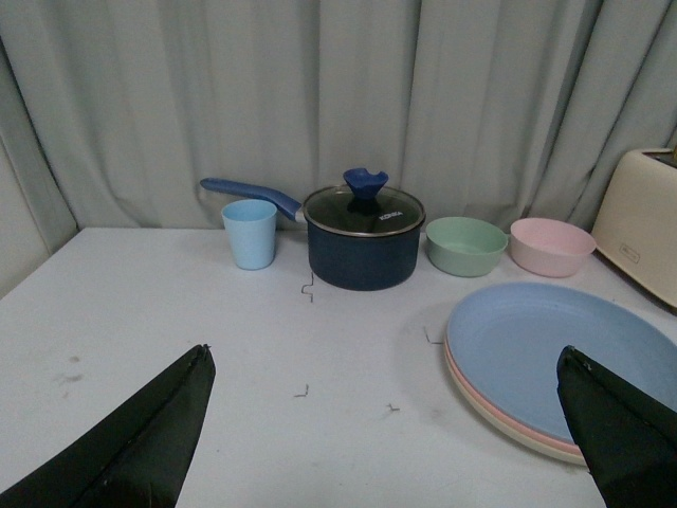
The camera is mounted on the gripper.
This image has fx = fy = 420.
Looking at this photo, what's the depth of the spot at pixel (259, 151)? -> Approximately 61.5 cm
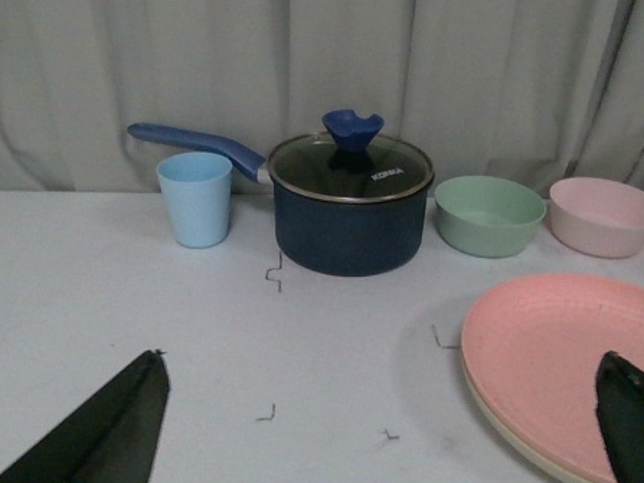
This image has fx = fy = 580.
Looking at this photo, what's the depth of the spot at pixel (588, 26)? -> Approximately 57.9 cm
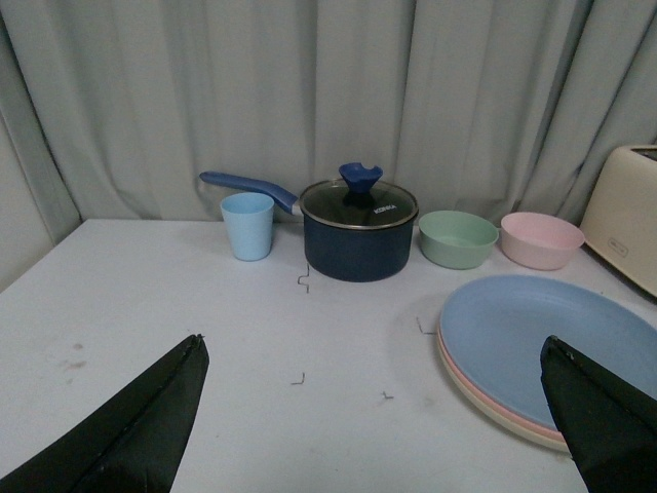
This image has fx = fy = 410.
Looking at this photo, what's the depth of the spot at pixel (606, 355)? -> Approximately 43.6 cm
